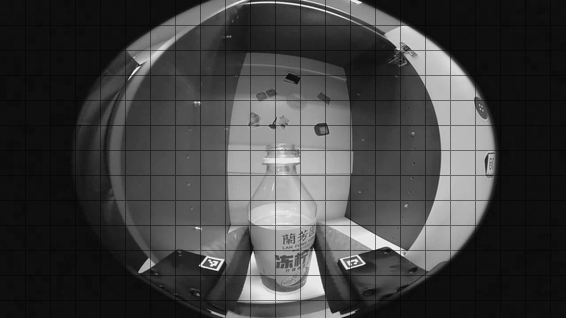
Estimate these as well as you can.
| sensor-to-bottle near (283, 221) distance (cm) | 9.6 |
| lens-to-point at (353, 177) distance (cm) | 34.7 |
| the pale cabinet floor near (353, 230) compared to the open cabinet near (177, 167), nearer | open cabinet |
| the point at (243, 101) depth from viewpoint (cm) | 31.4 |
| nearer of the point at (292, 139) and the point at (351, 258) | point at (351, 258) |
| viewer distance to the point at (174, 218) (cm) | 9.8 |
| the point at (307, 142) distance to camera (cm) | 33.3 |
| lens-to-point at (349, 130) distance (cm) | 35.5 |
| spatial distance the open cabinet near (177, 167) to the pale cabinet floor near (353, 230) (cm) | 38.8 |
